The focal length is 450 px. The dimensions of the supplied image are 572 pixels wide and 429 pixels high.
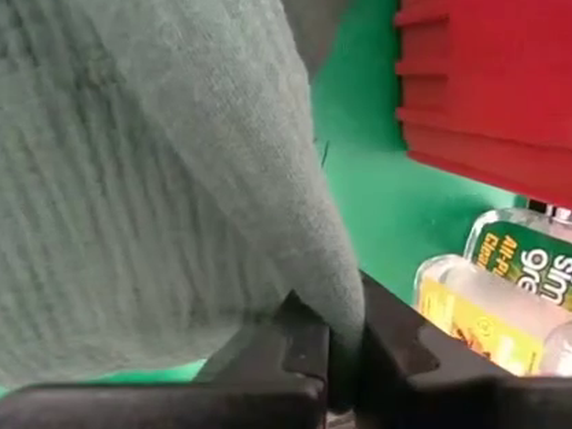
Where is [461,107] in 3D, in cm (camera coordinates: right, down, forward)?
(10.4, -6.3, 26.4)

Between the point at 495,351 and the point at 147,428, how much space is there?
12.86 inches

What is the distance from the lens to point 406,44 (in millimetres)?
308

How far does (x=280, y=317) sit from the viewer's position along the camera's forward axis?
0.078 meters

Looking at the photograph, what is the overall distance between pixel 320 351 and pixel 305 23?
10.31 inches

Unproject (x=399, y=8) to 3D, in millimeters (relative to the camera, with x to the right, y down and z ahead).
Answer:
(80, -144, 314)

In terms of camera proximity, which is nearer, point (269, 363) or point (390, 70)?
point (269, 363)

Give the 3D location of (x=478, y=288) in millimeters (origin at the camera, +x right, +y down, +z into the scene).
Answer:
(149, 58, 344)

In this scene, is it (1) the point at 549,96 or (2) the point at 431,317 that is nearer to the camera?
(1) the point at 549,96

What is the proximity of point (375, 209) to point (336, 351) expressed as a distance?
0.283 m

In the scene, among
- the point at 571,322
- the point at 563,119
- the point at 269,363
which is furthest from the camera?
the point at 571,322

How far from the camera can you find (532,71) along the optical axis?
0.208 metres

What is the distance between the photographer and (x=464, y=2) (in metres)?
0.245

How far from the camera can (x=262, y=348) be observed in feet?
0.219

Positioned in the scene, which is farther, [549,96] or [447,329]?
[447,329]

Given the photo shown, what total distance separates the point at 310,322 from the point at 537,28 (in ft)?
0.642

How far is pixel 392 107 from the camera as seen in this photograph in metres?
0.335

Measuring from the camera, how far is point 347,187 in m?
0.339

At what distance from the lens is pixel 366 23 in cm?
31.0

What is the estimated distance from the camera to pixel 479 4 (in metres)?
0.235

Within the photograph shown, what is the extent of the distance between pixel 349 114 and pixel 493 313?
175mm

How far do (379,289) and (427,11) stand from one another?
24.1 cm

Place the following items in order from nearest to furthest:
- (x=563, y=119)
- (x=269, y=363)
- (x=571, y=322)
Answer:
(x=269, y=363), (x=563, y=119), (x=571, y=322)
